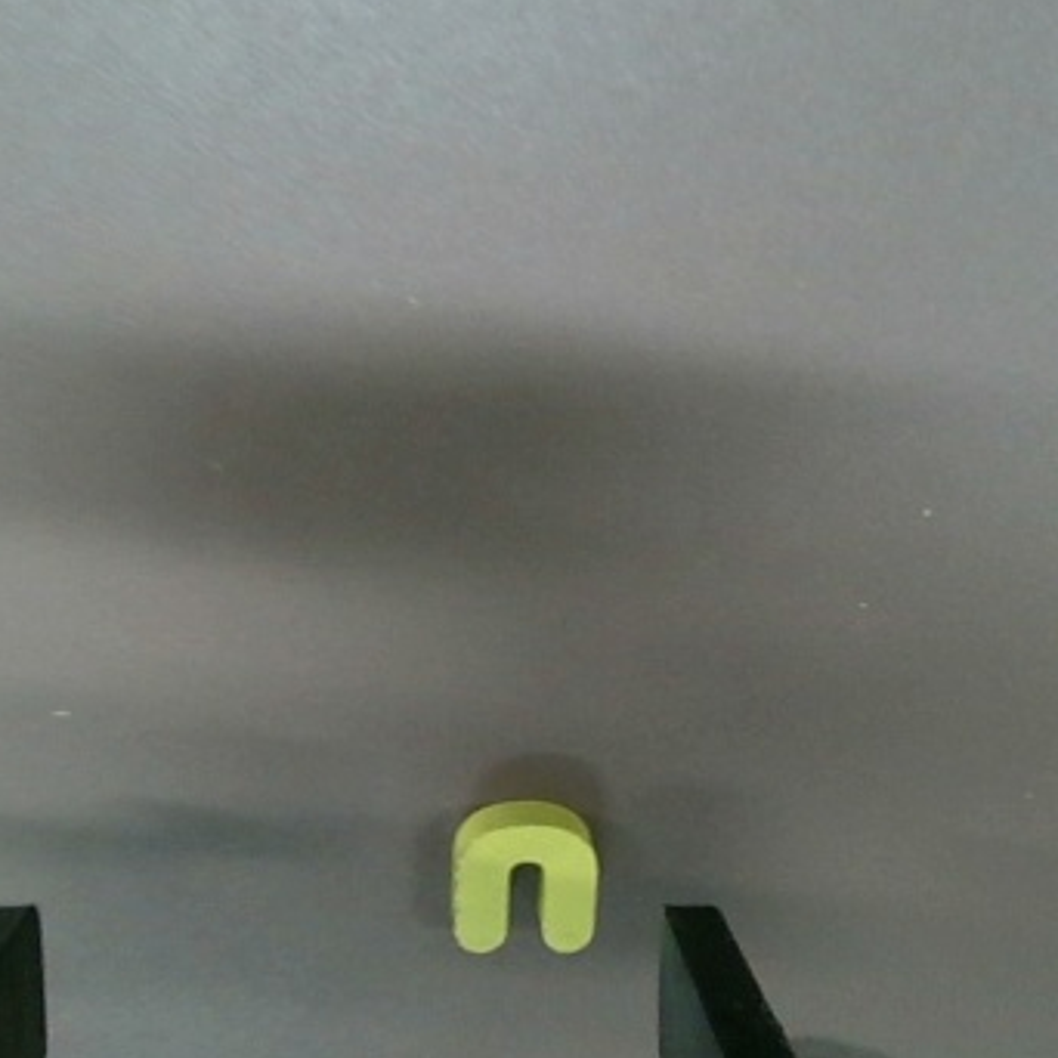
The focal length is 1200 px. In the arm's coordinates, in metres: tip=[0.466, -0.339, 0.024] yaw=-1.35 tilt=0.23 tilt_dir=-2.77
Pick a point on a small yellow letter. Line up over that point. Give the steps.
Small yellow letter: pixel (511, 833)
Spot straight below the gripper: (356, 805)
Gap right in the image ≈ 0.025 m
Gap up in the image ≈ -0.003 m
Image right, in the arm's axes = (cos(yaw), sin(yaw)) = (cos(-1.35), sin(-1.35)) = (0.219, -0.976)
Image up, in the arm's axes = (-sin(yaw), cos(yaw)) = (0.976, 0.219)
Move = gap right × image right + gap up × image up = 0.025 × (0.219, -0.976) + (-0.003) × (0.976, 0.219) = (0.003, -0.025) m
Target = tip + move = (0.466, -0.339) + (0.003, -0.025) = (0.469, -0.364) m
Length of the move = √(0.003² + (-0.025)²) = 0.025 m
Lined up before the move (within 0.02 m)? 0.025 ≥ 0.02, so no
